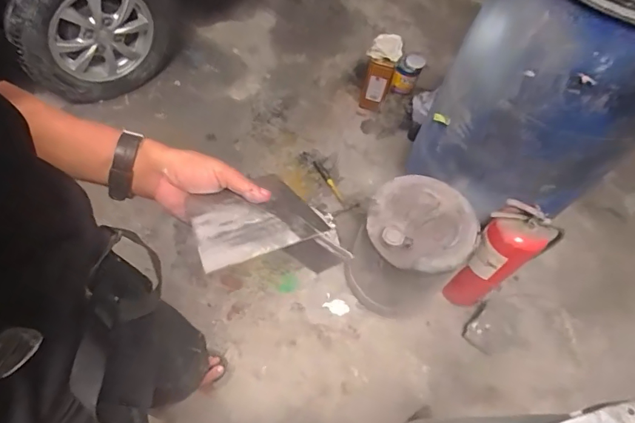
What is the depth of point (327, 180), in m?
1.914
